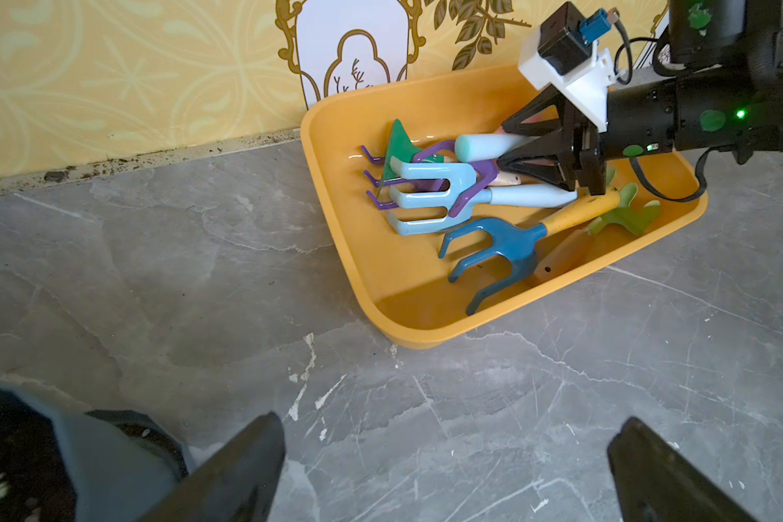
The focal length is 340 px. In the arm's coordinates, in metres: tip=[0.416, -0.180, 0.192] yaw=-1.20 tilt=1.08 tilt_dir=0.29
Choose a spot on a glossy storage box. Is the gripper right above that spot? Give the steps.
Glossy storage box: pixel (410, 310)
Going straight down, the gripper lands at: (405, 472)
Gap right in the image ≈ -0.002 m
Gap up in the image ≈ 0.114 m
Image right, in the arm's axes = (cos(yaw), sin(yaw)) = (cos(-1.20), sin(-1.20)) = (0.362, -0.932)
Image up, in the arm's axes = (-sin(yaw), cos(yaw)) = (0.932, 0.362)
Move = gap right * image right + gap up * image up = -0.002 * (0.362, -0.932) + 0.114 * (0.932, 0.362) = (0.106, 0.043) m
Goal = tip + move = (0.416, -0.180) + (0.106, 0.043) = (0.522, -0.137) m
Distance to move = sqrt(0.106^2 + 0.043^2) = 0.114 m
Lined up (within 0.02 m)? 0.114 >= 0.02, so no
